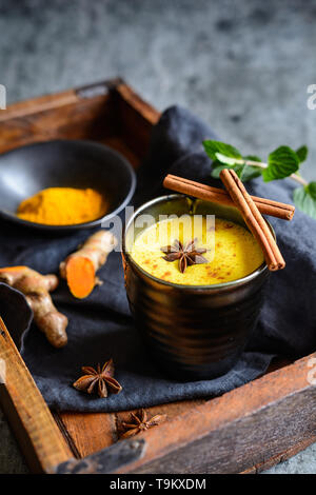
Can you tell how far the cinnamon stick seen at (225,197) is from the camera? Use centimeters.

Relative to the camera, the cinnamon stick seen at (225,197) sits at a depth of 48.3 cm.

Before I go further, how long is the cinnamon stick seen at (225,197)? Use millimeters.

The true length of the cinnamon stick seen at (225,197), not its pixel size, is 76 mm.

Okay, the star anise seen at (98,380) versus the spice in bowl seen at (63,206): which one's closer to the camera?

Weighing the star anise seen at (98,380) against the spice in bowl seen at (63,206) for camera distance, the nearer is the star anise.

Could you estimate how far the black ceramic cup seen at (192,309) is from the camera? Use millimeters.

The camera sees the black ceramic cup seen at (192,309) at a depth of 442 mm.

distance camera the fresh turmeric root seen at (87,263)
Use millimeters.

From the lens, the fresh turmeric root seen at (87,263) is about 552 mm away.

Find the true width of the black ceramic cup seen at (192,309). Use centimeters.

The physical width of the black ceramic cup seen at (192,309) comes out to 7.4 cm.

